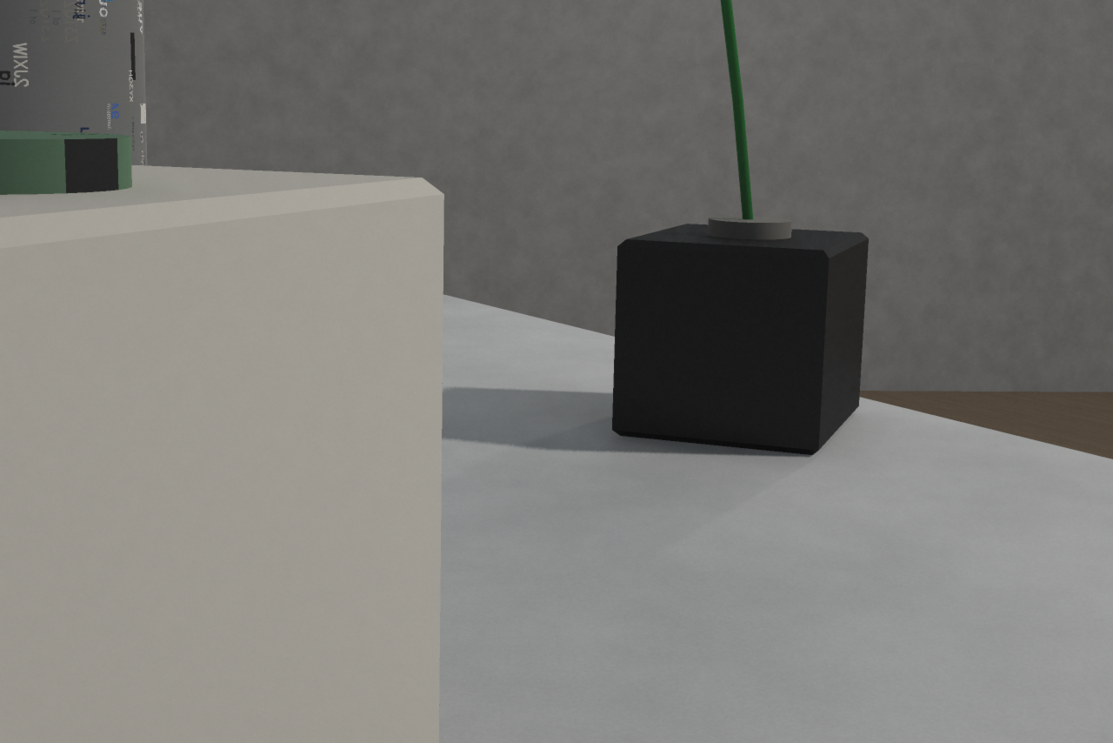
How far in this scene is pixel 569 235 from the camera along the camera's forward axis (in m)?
4.082

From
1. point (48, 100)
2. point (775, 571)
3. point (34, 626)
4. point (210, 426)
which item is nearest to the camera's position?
point (34, 626)

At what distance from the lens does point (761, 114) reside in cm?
407.0

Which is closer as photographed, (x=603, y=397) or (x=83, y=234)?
(x=83, y=234)

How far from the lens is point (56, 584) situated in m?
0.122

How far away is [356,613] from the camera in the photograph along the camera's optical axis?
0.172 metres

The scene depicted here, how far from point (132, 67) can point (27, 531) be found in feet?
1.350

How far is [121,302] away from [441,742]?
5.09 inches

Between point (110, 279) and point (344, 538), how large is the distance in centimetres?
5.2

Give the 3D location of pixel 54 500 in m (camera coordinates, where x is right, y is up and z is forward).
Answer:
(-0.040, -0.010, 0.120)

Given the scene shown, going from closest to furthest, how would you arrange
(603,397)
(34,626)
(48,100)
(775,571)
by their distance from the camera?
(34,626) → (775,571) → (48,100) → (603,397)

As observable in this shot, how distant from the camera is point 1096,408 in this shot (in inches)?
159.67

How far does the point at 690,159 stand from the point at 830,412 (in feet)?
12.079

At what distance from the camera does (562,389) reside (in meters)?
0.528

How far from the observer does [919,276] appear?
4.187m

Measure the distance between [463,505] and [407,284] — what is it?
202mm

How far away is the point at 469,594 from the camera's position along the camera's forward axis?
0.308 meters

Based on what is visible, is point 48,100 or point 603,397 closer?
point 48,100

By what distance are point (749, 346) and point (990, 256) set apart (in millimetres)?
3938

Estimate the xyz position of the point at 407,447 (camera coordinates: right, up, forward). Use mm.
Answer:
(-18, -9, 181)

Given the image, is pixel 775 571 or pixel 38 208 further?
pixel 775 571

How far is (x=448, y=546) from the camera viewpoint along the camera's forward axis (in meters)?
0.341

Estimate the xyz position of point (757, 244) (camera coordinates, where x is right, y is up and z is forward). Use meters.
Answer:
(0.058, 0.037, 0.441)
